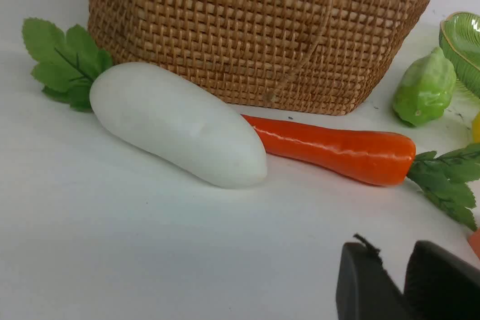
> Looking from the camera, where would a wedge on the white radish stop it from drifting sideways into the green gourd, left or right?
Right
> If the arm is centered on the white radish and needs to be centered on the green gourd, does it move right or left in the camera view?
Right
